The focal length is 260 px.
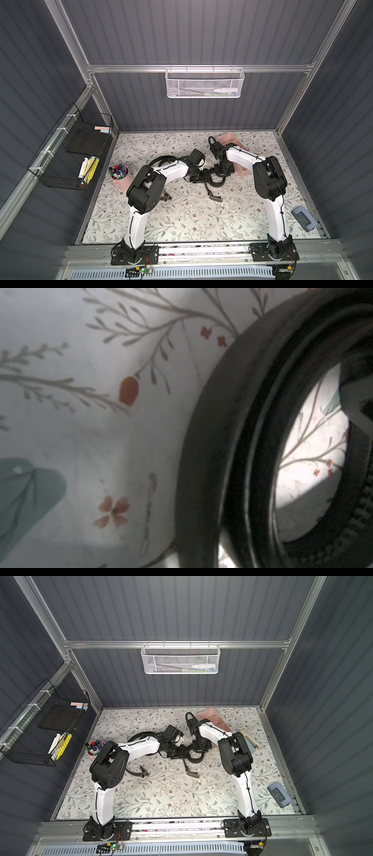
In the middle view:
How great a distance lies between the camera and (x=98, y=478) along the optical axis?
0.091 metres

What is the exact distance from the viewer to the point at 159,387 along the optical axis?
93 millimetres

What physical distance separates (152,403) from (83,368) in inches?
0.83

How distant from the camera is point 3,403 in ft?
0.267

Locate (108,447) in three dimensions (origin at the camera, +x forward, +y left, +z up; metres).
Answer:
(0.091, 0.023, -0.006)

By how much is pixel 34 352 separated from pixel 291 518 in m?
0.117

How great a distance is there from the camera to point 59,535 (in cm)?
8.9

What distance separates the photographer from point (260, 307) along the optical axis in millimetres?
102

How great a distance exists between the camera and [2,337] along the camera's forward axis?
8.0cm

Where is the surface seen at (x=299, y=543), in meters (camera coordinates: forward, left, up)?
(0.121, -0.057, -0.055)

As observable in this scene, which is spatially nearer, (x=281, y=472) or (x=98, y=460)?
(x=98, y=460)

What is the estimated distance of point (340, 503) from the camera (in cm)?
12.7

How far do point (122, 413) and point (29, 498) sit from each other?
1.32 inches

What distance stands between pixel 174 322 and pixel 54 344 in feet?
0.114

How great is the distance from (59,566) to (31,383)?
0.052 m

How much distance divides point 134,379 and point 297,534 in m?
0.105

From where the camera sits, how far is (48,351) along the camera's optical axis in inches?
3.27

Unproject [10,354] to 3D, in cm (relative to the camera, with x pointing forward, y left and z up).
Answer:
(8.1, 4.3, 1.7)

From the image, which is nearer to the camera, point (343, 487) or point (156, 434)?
point (156, 434)

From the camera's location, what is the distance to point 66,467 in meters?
0.088

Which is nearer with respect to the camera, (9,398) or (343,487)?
(9,398)
